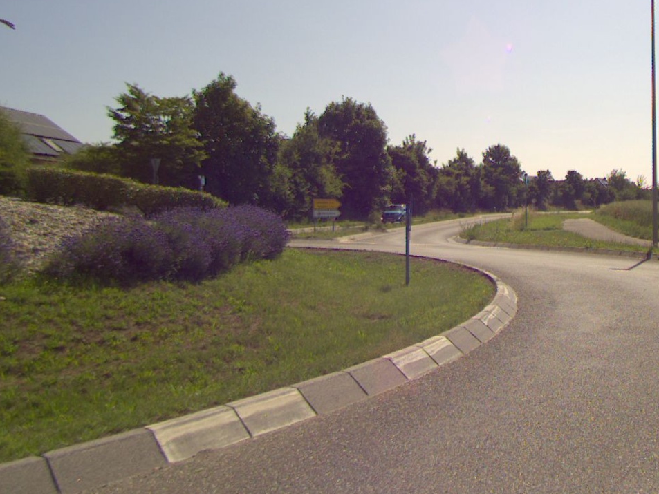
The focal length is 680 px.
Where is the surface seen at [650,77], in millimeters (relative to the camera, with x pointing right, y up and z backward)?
(10196, 5191, -20099)

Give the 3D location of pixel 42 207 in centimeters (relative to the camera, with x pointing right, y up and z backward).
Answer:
(-447, 65, -1198)

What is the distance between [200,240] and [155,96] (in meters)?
33.2

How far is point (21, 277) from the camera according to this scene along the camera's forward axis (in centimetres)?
752

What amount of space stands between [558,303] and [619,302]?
33.9 inches

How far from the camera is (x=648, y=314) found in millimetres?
7851

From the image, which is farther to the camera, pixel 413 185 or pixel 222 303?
pixel 413 185

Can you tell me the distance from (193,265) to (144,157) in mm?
31154

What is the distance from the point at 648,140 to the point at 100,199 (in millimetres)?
15837

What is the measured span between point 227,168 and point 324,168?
14.2 m

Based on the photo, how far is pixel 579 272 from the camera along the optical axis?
13185mm

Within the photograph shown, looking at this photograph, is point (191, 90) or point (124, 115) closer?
point (124, 115)

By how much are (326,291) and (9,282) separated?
155 inches

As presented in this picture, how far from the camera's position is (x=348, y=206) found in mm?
62617

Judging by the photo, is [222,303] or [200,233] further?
[200,233]

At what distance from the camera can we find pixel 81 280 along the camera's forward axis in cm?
779

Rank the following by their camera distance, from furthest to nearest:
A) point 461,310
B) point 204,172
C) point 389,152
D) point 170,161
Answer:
point 389,152 → point 204,172 → point 170,161 → point 461,310

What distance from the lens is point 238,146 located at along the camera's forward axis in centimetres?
4300

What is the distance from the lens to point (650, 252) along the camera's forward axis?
1827cm

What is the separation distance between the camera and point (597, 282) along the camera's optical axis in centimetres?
1131

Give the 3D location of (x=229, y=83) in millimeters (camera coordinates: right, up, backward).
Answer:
(-6068, 9852, -44033)

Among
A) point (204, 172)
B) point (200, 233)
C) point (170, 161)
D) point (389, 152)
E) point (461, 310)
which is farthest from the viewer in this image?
point (389, 152)

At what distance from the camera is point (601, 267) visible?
47.3ft
